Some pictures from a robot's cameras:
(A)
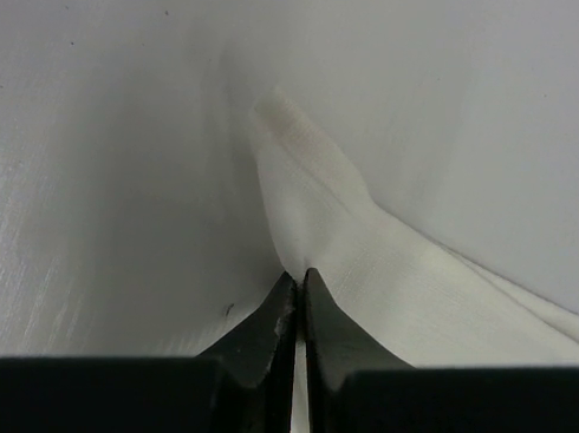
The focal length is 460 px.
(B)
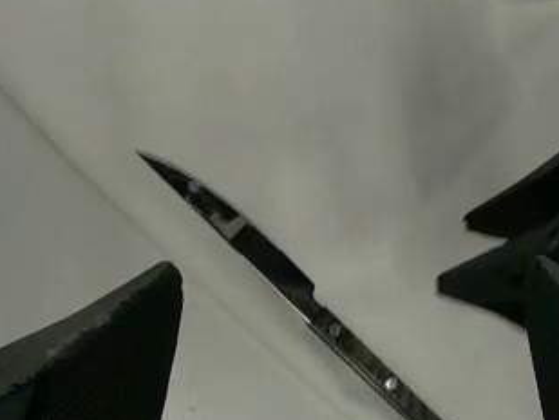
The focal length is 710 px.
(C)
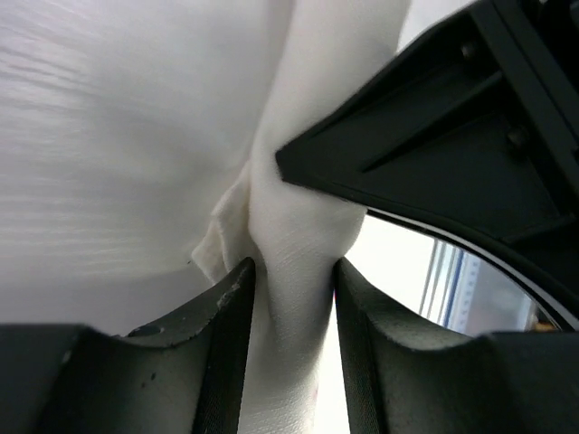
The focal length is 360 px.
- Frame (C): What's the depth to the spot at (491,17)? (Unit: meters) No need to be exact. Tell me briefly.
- About 0.09 m.
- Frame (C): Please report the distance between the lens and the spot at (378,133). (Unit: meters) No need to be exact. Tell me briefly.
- Depth: 0.11 m.
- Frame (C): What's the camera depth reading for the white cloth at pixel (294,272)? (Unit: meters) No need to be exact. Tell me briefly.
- Its depth is about 0.13 m.
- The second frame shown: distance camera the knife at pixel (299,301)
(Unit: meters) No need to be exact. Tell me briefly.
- I'd estimate 0.37 m.
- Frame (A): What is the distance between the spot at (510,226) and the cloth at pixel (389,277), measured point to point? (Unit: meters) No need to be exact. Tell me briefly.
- I get 0.07 m.
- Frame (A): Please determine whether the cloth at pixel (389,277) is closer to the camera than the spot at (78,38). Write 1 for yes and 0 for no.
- 0
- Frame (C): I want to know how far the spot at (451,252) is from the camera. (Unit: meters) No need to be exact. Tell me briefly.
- It's about 0.33 m away.
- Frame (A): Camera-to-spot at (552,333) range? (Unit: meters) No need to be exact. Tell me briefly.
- The spot at (552,333) sits about 0.22 m away.
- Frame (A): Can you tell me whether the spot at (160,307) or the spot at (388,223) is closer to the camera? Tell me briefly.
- That would be the spot at (160,307).
